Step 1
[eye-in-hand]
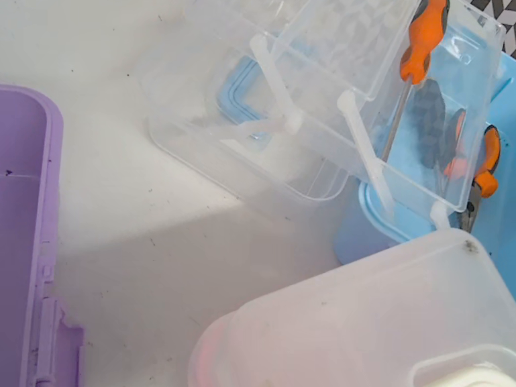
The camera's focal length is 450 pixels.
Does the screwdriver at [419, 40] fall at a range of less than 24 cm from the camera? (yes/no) no
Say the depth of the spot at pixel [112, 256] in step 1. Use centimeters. about 30.7 cm
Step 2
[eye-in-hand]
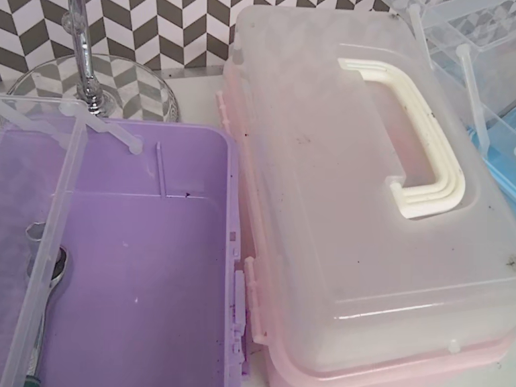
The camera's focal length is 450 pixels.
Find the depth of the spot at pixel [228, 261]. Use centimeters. about 26.5 cm
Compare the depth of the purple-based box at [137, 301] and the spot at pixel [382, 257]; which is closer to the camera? the spot at pixel [382, 257]
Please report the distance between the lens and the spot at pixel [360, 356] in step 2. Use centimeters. about 24.6 cm
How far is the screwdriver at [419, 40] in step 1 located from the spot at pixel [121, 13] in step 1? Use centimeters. about 26.9 cm
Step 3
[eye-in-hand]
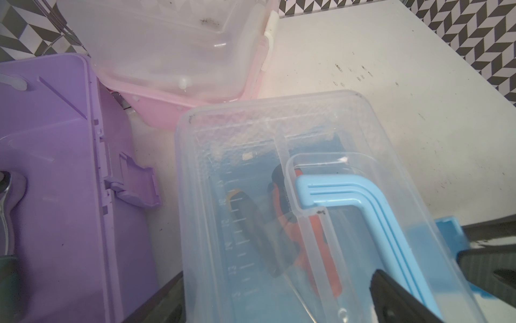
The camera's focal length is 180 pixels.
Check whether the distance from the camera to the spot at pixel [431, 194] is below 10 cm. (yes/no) no
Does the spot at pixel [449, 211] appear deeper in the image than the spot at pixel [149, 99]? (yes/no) yes
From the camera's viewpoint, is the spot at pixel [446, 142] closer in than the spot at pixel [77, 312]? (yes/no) no
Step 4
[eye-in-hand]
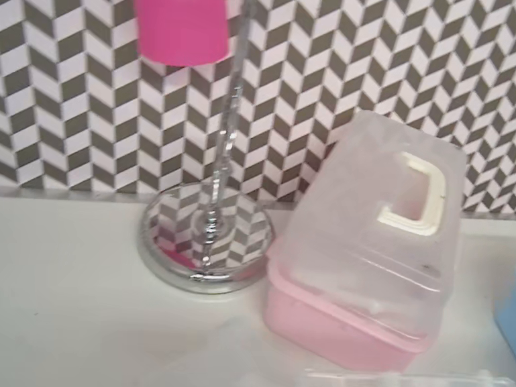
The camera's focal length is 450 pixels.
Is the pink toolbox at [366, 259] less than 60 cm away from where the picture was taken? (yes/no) yes
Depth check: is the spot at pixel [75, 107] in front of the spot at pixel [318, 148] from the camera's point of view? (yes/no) yes
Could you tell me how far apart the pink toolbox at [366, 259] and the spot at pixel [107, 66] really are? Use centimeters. about 32.0 cm
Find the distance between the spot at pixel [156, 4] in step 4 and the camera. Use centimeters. about 37.9 cm
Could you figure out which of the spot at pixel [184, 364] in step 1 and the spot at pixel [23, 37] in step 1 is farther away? the spot at pixel [23, 37] in step 1
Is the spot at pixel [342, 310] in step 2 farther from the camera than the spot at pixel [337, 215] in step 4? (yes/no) no
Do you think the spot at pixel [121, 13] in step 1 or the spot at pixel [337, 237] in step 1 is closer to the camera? the spot at pixel [337, 237] in step 1
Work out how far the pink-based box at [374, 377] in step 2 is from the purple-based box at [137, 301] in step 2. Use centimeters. about 17.0 cm
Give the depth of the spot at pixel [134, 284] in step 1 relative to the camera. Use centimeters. about 30.2 cm
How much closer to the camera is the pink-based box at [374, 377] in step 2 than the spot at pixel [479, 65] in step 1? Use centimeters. 13.8 cm
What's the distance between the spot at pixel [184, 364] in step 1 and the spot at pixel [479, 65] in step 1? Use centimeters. about 34.5 cm
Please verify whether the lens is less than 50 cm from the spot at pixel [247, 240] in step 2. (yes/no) yes
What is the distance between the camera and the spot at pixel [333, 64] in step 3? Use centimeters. about 36.3 cm
